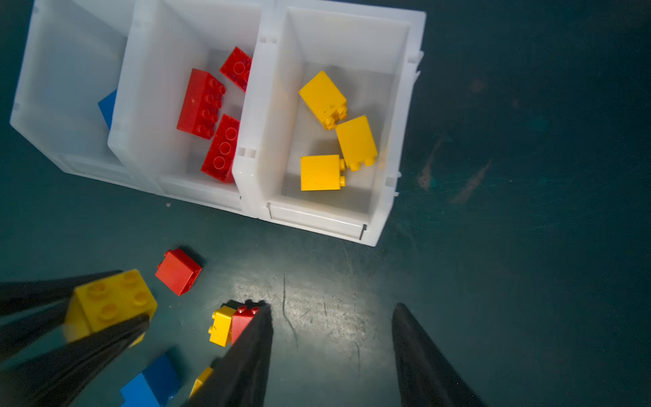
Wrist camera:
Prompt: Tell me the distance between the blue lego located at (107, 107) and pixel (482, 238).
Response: 429 millimeters.

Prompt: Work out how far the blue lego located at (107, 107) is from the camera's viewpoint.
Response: 257 millimeters.

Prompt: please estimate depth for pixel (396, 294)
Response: 244 millimeters.

